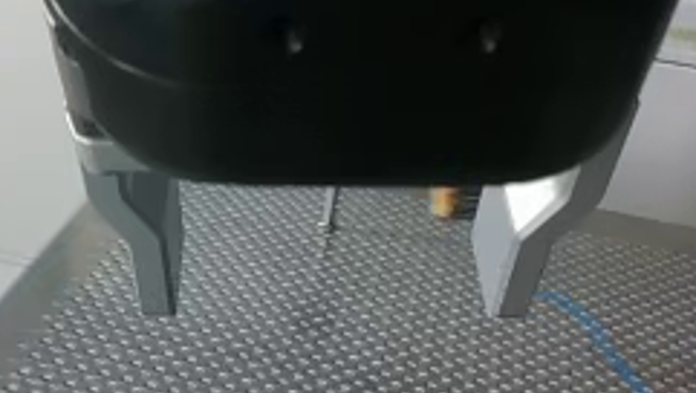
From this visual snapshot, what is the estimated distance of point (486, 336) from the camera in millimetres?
806

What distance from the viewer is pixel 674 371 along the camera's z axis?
2.639 feet

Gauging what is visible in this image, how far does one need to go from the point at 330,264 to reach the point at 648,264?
0.342 meters

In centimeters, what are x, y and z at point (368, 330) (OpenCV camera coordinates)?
(1.8, 12.1, 78.8)

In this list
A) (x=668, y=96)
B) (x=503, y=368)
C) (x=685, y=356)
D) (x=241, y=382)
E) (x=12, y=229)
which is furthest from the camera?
(x=12, y=229)

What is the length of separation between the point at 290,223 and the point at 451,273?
0.175 m

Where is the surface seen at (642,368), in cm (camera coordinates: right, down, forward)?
(26.1, 15.3, 80.1)

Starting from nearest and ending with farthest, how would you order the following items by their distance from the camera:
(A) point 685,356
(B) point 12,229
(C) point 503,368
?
(C) point 503,368 → (A) point 685,356 → (B) point 12,229

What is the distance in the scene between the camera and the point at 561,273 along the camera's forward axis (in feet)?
3.004

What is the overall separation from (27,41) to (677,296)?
48.65 inches

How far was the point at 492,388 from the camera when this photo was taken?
747 mm

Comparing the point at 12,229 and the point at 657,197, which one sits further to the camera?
the point at 12,229

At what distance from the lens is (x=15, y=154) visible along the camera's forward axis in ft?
5.788

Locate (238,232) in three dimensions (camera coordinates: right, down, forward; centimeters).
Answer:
(-11.2, 3.7, 89.2)

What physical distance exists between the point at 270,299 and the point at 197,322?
0.076m

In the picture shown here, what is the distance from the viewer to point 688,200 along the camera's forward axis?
147.6 centimetres

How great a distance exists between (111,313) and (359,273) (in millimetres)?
247

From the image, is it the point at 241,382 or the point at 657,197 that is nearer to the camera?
the point at 241,382

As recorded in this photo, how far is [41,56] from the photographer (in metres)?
1.634

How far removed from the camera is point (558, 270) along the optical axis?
0.919 metres

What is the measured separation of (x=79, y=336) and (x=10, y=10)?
1065mm

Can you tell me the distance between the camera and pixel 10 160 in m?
1.772

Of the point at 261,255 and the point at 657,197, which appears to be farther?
the point at 657,197
